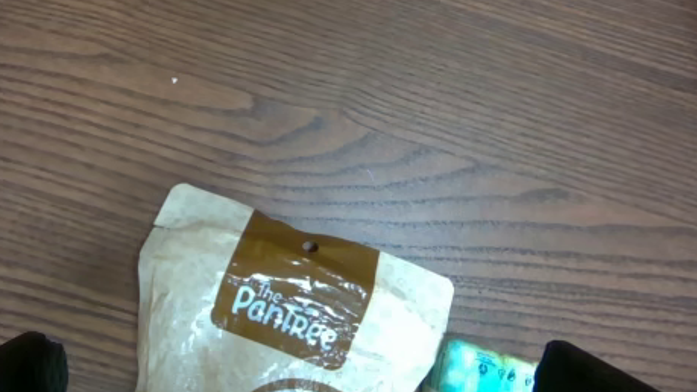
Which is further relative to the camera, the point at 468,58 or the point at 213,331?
the point at 468,58

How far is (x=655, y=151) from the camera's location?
0.313 meters

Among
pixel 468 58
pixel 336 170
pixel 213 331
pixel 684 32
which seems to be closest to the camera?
pixel 213 331

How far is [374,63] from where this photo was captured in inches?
11.26

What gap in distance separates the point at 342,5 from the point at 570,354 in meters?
0.245

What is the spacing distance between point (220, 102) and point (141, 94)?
4.3 cm

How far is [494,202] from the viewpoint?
11.31 inches

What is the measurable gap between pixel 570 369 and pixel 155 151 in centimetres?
22.3

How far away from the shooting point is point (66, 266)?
9.31 inches

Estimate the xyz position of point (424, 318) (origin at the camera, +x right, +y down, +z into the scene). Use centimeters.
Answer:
(3.7, 6.1, 25.4)

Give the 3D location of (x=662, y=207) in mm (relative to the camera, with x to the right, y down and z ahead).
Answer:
(183, 6, 308)

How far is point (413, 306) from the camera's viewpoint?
0.253 meters

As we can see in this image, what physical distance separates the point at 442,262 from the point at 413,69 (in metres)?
0.111

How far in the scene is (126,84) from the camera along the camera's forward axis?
25.6cm

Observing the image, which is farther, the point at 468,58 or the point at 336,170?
the point at 468,58

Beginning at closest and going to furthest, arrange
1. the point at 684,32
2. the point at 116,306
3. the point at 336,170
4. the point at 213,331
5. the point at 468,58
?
the point at 213,331 → the point at 116,306 → the point at 336,170 → the point at 468,58 → the point at 684,32

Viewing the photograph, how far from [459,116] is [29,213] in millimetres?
239

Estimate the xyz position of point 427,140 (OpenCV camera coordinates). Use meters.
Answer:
(0.044, -0.031, 0.285)

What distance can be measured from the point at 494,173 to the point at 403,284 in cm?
8.7

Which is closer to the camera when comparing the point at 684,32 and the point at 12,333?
the point at 12,333

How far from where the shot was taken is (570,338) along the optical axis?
0.285 metres

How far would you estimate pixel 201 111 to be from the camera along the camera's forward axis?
0.262 meters

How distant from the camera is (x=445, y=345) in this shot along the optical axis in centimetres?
25.0
